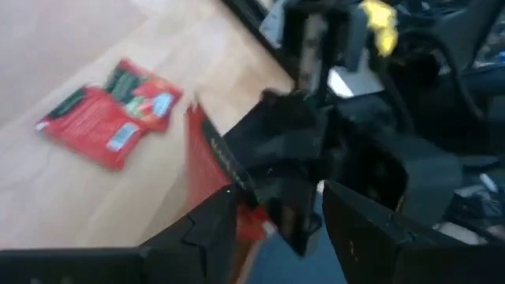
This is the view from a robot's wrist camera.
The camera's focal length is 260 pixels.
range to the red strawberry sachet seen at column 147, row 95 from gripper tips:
9 in
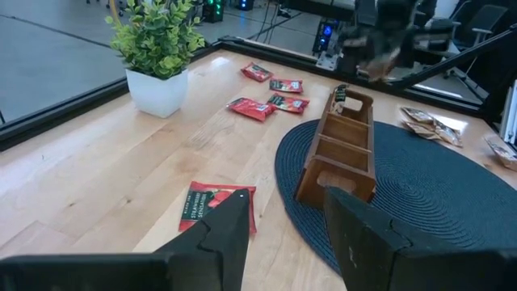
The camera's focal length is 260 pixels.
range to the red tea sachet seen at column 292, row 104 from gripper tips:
17 in
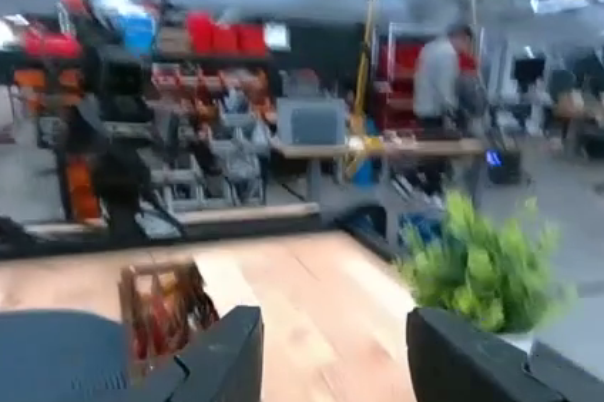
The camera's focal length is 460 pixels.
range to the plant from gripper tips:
9 in
